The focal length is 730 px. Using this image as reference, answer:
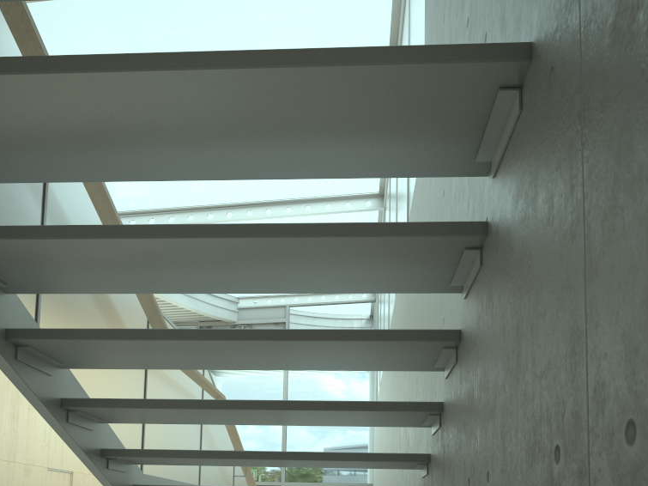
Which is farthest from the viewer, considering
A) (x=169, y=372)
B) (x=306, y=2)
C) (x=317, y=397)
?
(x=317, y=397)

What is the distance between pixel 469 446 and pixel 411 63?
1.07 m

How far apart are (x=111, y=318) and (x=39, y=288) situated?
1166 millimetres

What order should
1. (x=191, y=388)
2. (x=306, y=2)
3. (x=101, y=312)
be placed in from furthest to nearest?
(x=306, y=2), (x=191, y=388), (x=101, y=312)

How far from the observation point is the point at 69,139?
1.85m

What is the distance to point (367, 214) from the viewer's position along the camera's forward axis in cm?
1220

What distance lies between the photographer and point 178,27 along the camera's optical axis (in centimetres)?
758

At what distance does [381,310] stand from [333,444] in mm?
4255

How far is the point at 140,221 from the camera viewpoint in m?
11.5

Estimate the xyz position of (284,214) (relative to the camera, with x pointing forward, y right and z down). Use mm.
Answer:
(11478, -599, -396)

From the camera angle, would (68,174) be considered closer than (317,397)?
Yes

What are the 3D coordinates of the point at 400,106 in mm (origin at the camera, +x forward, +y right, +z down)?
(1708, 163, -280)

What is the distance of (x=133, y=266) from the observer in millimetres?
2205

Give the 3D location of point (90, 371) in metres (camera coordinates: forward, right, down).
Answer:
(3.23, -1.05, 0.56)

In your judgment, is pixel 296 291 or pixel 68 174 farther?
pixel 296 291

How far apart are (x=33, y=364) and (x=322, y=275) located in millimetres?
1156

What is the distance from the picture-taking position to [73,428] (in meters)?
2.93

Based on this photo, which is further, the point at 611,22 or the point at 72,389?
the point at 72,389

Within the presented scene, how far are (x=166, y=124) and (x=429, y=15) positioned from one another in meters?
2.57

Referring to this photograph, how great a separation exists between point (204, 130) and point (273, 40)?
6.29m

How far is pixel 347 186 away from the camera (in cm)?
1117

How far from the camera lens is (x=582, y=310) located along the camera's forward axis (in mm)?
1088

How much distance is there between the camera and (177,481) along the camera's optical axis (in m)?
4.56
